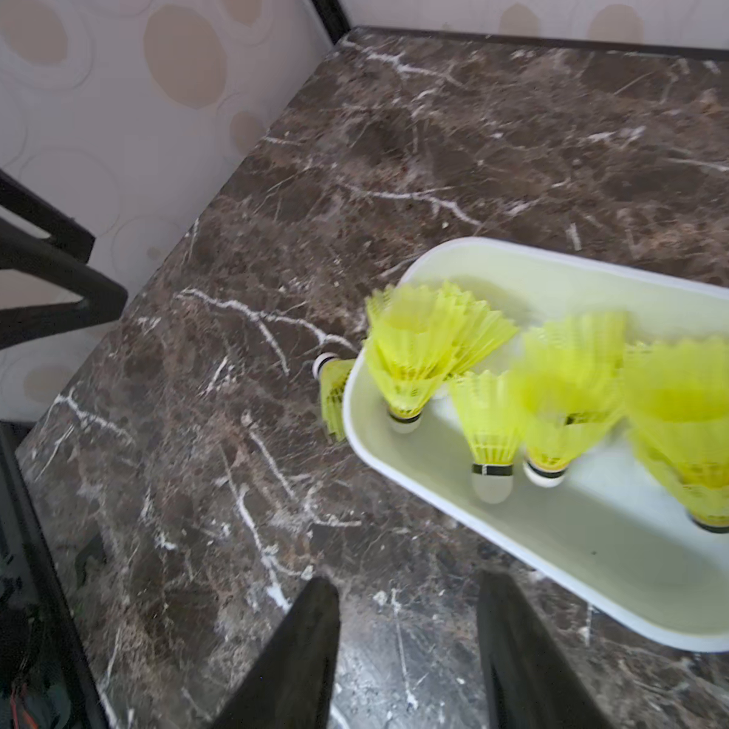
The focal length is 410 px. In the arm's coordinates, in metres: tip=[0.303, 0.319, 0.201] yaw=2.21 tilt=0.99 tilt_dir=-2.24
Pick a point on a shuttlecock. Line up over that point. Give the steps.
Shuttlecock: pixel (481, 398)
Going straight down, the gripper lands at: (521, 592)
Error right in the picture ≈ -0.005 m
Error up in the picture ≈ 0.100 m
Picture right, in the arm's axes = (cos(yaw), sin(yaw)) = (cos(2.21), sin(2.21)) = (-0.597, 0.803)
Picture up, in the arm's axes = (-sin(yaw), cos(yaw)) = (-0.803, -0.597)
Move = error right × picture right + error up × picture up = -0.005 × (-0.597, 0.803) + 0.100 × (-0.803, -0.597) = (-0.077, -0.064) m
New position = tip + move = (0.303, 0.319) + (-0.077, -0.064) = (0.226, 0.255) m
Distance to move = √((-0.077)² + (-0.064)²) = 0.100 m
Lined up to begin with (within 0.02 m)? 0.100 ≥ 0.02, so no
